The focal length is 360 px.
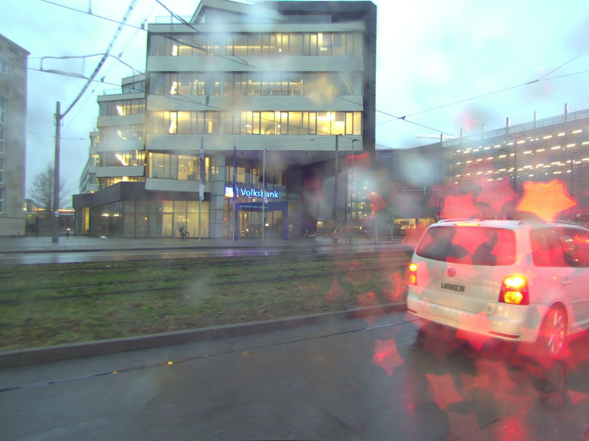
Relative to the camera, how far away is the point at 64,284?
7.47 metres

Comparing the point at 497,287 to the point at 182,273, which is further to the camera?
the point at 182,273

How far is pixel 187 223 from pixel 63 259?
84.8 feet

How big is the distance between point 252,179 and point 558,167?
61.3 m

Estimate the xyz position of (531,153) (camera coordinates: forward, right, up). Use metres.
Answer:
(76.45, 48.63, 13.20)

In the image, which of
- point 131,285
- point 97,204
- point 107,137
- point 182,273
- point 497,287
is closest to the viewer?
point 497,287

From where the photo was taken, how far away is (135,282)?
8.22 meters

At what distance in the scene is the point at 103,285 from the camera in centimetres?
756

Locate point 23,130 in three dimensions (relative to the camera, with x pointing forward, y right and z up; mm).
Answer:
(30462, -23366, 7455)

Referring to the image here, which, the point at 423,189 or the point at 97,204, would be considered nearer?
the point at 423,189

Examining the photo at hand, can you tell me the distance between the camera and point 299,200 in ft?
141

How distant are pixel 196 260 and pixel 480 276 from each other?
431 inches

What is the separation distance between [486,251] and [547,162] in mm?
84773

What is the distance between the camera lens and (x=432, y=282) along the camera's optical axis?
4841mm

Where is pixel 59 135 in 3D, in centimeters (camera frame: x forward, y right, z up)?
(2335, -1547, 537)

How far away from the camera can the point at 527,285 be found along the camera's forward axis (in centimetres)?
419

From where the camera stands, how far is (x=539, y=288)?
4.29 meters

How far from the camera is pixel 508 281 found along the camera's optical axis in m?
4.25

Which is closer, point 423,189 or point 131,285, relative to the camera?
point 131,285

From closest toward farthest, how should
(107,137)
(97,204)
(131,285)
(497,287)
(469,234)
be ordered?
1. (497,287)
2. (469,234)
3. (131,285)
4. (97,204)
5. (107,137)

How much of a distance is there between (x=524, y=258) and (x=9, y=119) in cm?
3697

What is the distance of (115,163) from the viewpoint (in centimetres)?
5284

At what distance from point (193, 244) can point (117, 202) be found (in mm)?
22454
